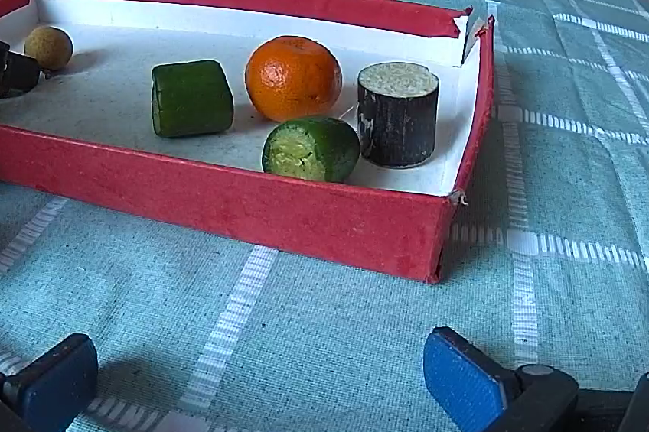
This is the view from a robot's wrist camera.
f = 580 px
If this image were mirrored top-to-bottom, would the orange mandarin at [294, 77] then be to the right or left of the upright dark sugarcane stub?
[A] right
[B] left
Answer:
[B]
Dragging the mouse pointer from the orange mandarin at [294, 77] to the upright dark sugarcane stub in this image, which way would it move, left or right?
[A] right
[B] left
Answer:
[A]
